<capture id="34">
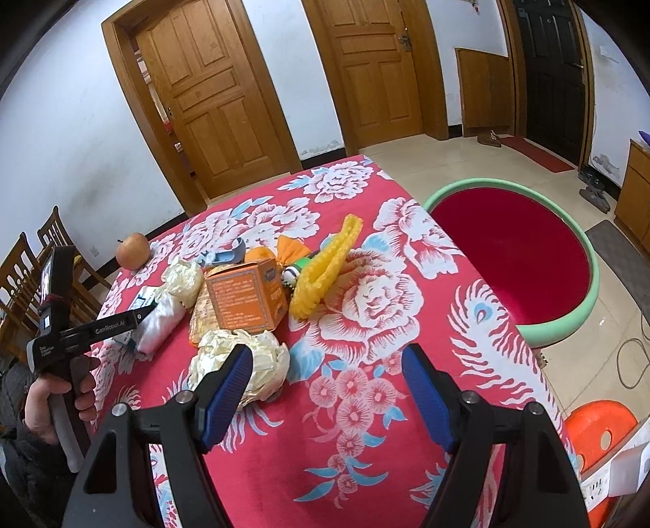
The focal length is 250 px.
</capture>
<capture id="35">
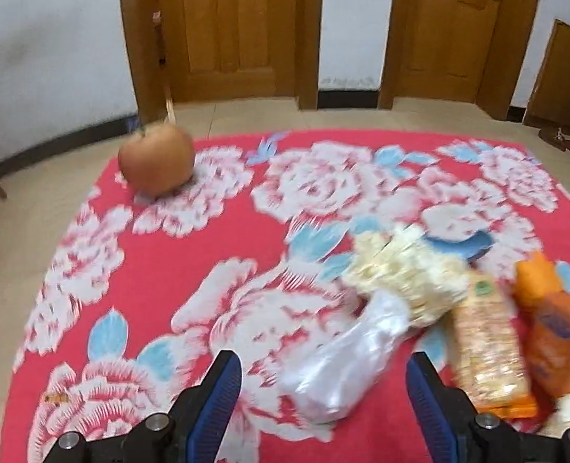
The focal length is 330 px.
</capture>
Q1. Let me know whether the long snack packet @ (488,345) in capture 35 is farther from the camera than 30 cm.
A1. no

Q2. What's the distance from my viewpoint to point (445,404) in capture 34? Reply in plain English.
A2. Looks like 6.9 cm.

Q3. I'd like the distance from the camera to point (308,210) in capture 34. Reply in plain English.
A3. 31.9 cm, roughly.

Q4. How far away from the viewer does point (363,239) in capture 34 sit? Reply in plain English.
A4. I'd estimate 25.1 cm.

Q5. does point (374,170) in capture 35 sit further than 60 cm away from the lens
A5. no

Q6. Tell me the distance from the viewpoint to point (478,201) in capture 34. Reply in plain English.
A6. Close to 30.1 cm.

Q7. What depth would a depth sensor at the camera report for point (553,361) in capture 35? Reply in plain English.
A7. Around 11.9 cm.

